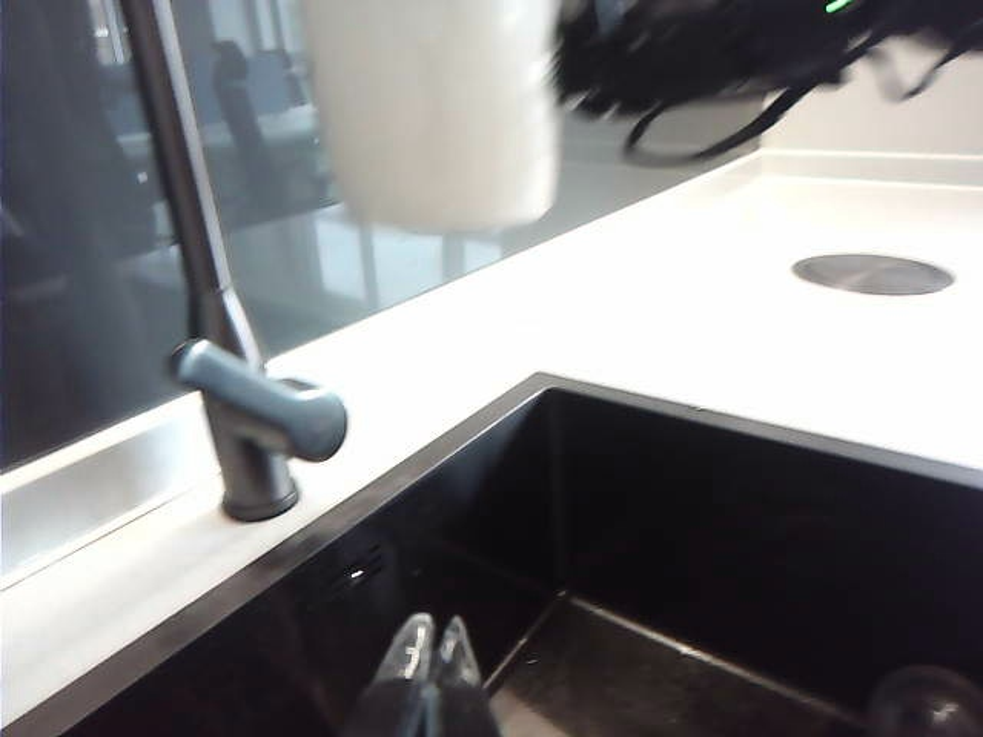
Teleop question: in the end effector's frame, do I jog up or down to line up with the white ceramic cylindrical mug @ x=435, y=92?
up
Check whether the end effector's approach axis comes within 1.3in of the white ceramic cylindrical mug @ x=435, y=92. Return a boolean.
false
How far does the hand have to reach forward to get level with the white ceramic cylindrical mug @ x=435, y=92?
7in
